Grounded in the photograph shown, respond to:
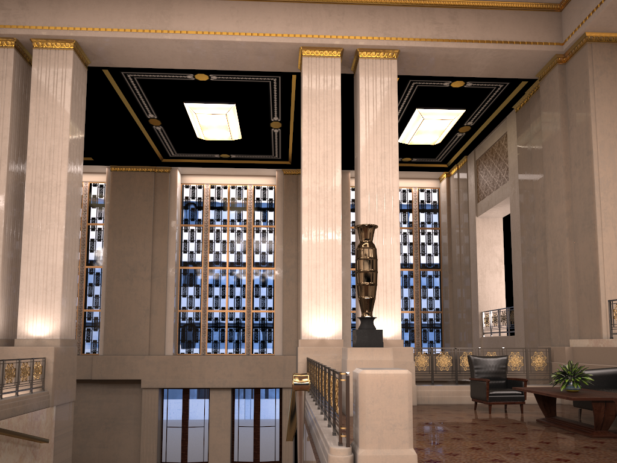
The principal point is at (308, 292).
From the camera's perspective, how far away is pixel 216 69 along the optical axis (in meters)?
10.4

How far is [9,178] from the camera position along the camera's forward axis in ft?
30.3

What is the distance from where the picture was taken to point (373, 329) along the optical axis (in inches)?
309

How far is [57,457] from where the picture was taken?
28.8 ft

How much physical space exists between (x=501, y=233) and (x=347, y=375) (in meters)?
11.9

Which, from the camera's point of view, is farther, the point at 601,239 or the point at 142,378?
the point at 142,378

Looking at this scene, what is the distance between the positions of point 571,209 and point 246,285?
31.9 feet

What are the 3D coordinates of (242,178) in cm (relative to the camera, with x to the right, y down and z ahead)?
(-209, -362, 1680)

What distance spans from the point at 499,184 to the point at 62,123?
9.75 m

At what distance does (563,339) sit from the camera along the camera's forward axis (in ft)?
31.4

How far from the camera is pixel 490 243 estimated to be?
14385mm

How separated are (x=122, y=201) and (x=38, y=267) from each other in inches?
289

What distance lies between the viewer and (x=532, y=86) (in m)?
11.0

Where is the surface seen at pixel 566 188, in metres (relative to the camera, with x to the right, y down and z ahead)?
(4.68, -1.87, 9.62)

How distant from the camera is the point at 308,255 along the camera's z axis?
9.26 meters

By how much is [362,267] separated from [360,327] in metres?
0.88

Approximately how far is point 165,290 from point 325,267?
312 inches

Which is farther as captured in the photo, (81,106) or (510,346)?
(510,346)

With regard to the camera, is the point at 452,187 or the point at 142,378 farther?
the point at 452,187

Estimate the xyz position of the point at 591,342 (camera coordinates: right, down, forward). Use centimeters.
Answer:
(458, 81, 858)

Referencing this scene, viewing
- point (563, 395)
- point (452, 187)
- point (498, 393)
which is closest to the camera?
point (563, 395)

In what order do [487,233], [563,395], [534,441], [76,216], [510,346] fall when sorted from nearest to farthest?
[534,441], [563,395], [76,216], [510,346], [487,233]

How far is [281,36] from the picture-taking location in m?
9.44
